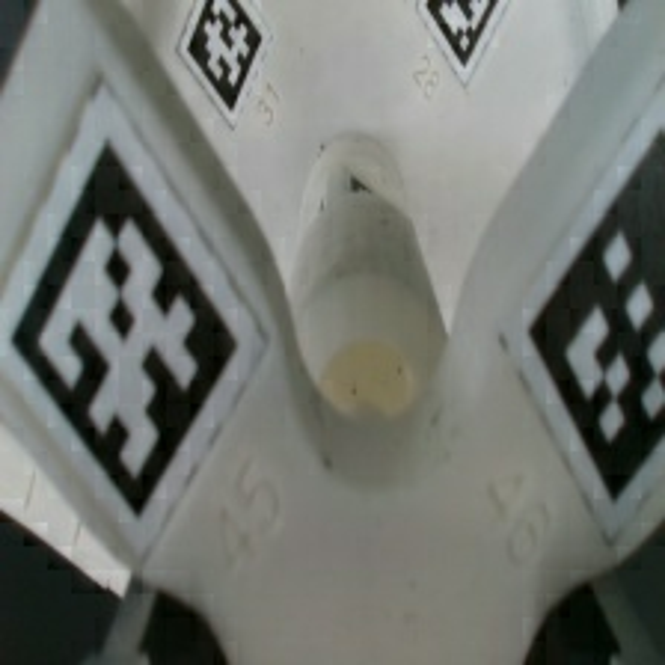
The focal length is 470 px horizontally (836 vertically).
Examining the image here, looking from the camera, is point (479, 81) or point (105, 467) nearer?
point (105, 467)

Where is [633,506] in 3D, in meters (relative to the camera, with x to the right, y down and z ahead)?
(0.041, 0.014, 0.066)

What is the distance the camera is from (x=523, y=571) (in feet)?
0.23

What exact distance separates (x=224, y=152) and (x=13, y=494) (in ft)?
0.38

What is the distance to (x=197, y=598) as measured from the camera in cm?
6.7

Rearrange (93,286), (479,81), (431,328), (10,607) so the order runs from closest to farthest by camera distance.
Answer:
(93,286) → (431,328) → (479,81) → (10,607)

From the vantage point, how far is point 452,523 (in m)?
0.07

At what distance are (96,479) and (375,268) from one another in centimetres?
5.9

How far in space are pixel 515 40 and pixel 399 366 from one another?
0.11m

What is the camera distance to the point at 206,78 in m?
0.18

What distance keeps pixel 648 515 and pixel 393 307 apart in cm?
5.0

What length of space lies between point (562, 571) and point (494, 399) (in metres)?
0.02

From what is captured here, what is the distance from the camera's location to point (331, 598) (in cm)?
6.9

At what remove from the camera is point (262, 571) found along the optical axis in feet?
0.22

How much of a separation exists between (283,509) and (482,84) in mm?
146

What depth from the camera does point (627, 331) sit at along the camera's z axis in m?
0.06

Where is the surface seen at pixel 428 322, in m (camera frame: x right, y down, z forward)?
(0.020, -0.001, 0.102)

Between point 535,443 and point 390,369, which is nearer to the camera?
point 535,443

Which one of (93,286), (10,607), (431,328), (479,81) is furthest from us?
(10,607)

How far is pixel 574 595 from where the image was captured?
0.07 meters

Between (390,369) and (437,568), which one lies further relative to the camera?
(390,369)

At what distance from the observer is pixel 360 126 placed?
7.18 inches

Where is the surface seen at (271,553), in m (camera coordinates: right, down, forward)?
(-0.009, 0.018, 0.066)
